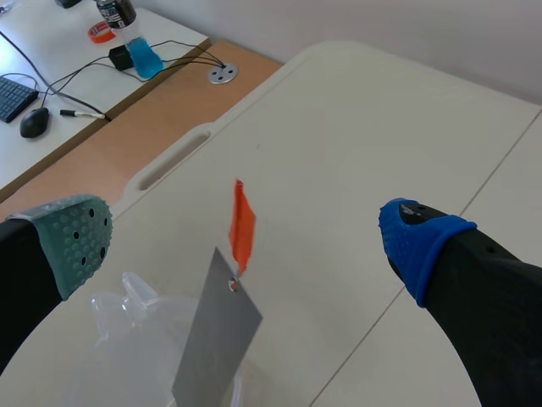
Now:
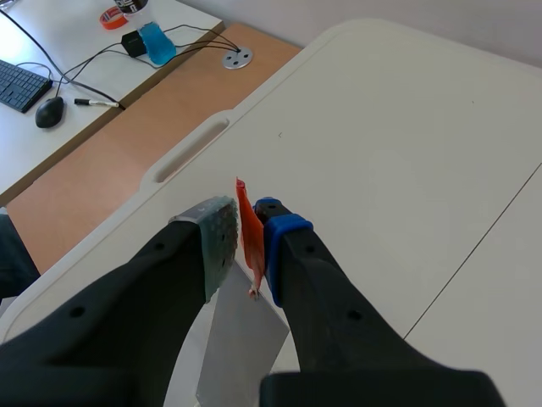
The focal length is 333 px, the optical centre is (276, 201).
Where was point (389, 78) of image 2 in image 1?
[359, 95]
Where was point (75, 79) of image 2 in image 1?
[62, 90]
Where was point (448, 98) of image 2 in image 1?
[411, 114]
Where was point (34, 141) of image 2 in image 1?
[18, 150]
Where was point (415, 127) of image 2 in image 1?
[381, 140]
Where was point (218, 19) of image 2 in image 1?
[205, 36]
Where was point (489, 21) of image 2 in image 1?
[452, 45]
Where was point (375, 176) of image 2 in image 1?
[344, 185]
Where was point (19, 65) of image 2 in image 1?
[4, 76]
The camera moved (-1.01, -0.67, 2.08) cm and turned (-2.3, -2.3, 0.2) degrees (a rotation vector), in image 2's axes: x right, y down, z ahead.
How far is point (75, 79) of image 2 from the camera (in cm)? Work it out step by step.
Same point in image 1: (62, 90)
Lens distortion: small
Corrected for the turn = (62, 90) rotated by (2.3, 2.3, -0.2) degrees = (77, 79)
Parallax in x = 77 − 75 = 2 px, too small to triangulate
Estimated depth ≈ 86.3 cm
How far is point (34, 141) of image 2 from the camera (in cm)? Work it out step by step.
Same point in image 1: (18, 150)
Lens distortion: small
Corrected for the turn = (18, 150) rotated by (2.3, 2.3, -0.2) degrees = (37, 139)
Parallax in x = 37 − 34 = 3 px, too small to triangulate
Estimated depth ≈ 77.5 cm
